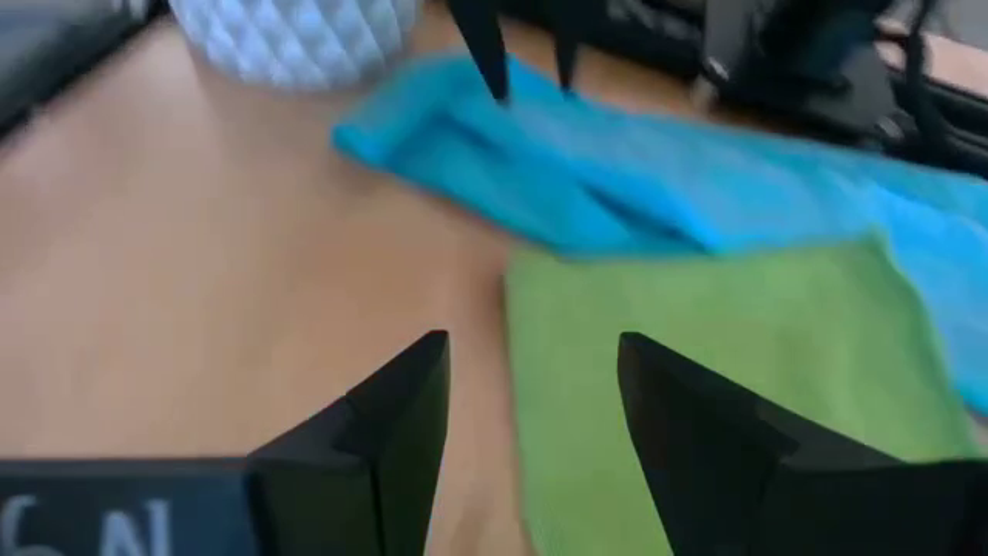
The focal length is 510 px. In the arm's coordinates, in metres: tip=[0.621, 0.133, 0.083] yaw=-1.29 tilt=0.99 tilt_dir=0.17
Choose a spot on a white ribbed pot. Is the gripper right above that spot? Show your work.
White ribbed pot: pixel (294, 36)
Going straight down, the gripper lands at: (487, 467)
Gap right in the image ≈ -0.098 m
Gap up in the image ≈ 0.175 m
Image right, in the arm's axes = (cos(yaw), sin(yaw)) = (cos(-1.29), sin(-1.29)) = (0.277, -0.961)
Image up, in the arm's axes = (-sin(yaw), cos(yaw)) = (0.961, 0.277)
Move = gap right · image right + gap up · image up = -0.098 · (0.277, -0.961) + 0.175 · (0.961, 0.277) = (0.141, 0.143) m
Goal = tip + move = (0.621, 0.133) + (0.141, 0.143) = (0.762, 0.276) m
Distance to move = √(0.141² + 0.143²) = 0.201 m
Lined up (within 0.02 m)? 0.201 ≥ 0.02, so no
